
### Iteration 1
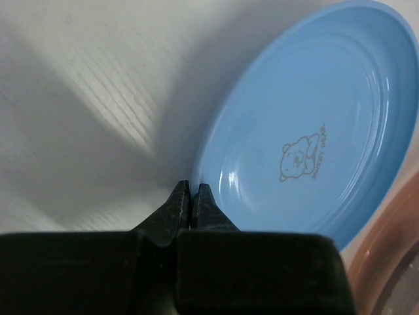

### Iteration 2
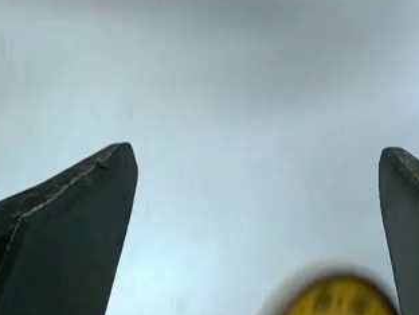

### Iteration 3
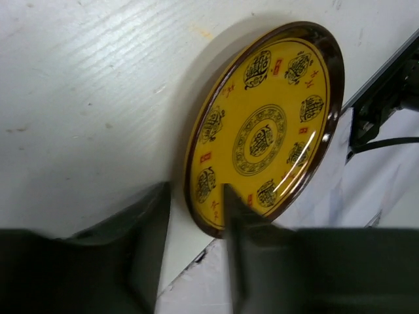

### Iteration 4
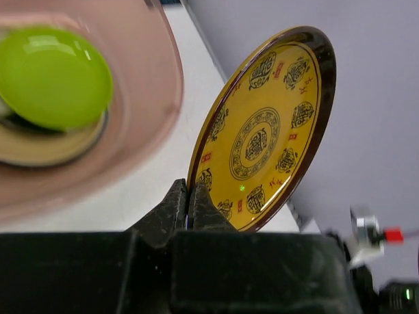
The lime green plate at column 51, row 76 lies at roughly 36.1 cm from the camera.
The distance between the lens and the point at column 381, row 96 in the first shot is 20.5 cm.
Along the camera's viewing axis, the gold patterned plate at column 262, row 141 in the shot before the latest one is 18.6 cm out.
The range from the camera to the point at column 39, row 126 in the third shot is 9.8 cm.
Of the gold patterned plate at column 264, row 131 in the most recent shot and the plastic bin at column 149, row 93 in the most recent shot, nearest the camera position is the gold patterned plate.
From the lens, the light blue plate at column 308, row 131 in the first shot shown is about 18.2 cm away.
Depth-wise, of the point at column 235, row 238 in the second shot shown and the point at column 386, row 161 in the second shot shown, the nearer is the point at column 386, row 161 in the second shot shown.
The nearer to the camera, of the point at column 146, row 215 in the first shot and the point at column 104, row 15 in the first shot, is the point at column 104, row 15 in the first shot.
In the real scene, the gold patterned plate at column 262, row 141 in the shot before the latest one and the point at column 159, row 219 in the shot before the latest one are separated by 10.0 cm, point to point.
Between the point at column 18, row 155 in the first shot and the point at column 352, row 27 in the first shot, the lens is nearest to the point at column 18, row 155 in the first shot.
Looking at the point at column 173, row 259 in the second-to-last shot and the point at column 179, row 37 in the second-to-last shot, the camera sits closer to the point at column 179, row 37 in the second-to-last shot.
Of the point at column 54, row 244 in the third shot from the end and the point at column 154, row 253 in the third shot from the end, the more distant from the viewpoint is the point at column 154, row 253 in the third shot from the end.
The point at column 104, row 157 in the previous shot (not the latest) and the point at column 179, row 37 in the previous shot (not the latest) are 6.5 cm apart.
